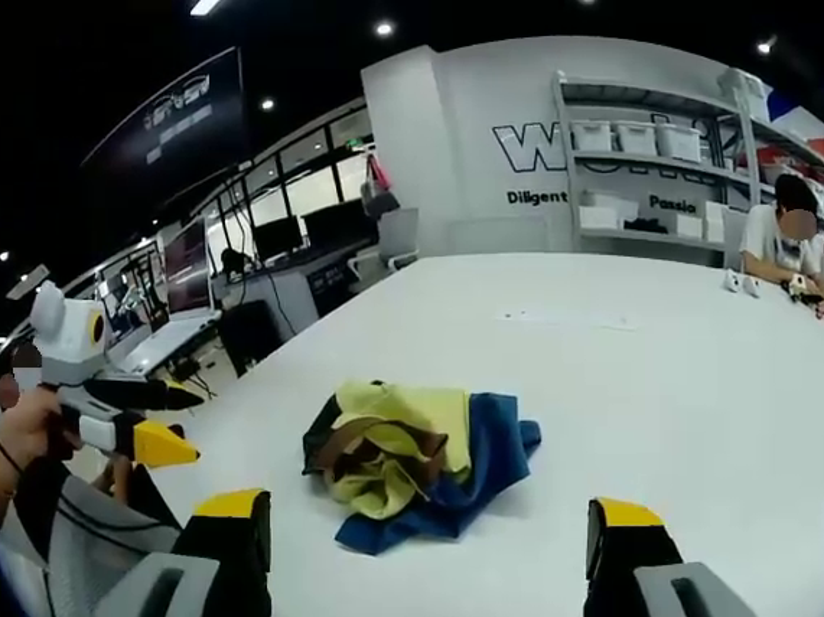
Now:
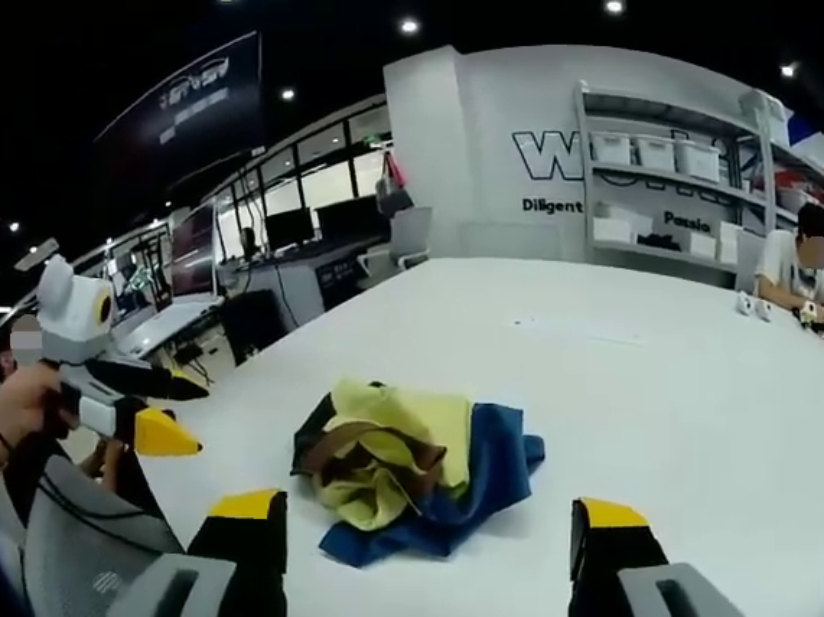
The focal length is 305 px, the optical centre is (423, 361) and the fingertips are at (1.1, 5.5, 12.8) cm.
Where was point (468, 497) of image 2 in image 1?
[471, 480]
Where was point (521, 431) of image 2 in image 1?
[517, 417]
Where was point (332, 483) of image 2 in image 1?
[343, 478]
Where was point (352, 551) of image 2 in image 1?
[367, 540]
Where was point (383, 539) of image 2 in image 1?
[396, 526]
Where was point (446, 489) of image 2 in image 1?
[450, 474]
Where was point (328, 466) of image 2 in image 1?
[338, 462]
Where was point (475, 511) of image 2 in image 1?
[478, 493]
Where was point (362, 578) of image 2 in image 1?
[377, 566]
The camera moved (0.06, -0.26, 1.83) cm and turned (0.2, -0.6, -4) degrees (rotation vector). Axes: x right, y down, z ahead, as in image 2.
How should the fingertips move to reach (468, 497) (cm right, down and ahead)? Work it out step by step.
Match in image 1: (471, 480)
Lens distortion: too large to triangulate
Depth by eye ≈ 21.1 cm
Right of the camera ≈ 3.4 cm
Down from the camera ≈ 10.2 cm
From the fingertips = (right, down, depth) − fingertips = (3.4, 10.2, 21.1) − (1.1, 5.5, 12.8) = (2.3, 4.7, 8.3) cm
Between the fingers? no
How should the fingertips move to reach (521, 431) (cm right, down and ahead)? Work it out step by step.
Match in image 1: (517, 417)
Lens distortion: small
Without the rotation = (517, 417) rotated by (-0.2, 0.6, 4) degrees = (516, 425)
Shift in y = 425 − 431 = -6 px, too small to triangulate
Depth by eye ≈ 23.3 cm
Right of the camera ≈ 7.9 cm
Down from the camera ≈ 5.7 cm
From the fingertips = (right, down, depth) − fingertips = (7.9, 5.7, 23.3) − (1.1, 5.5, 12.8) = (6.8, 0.2, 10.5) cm
Between the fingers? no
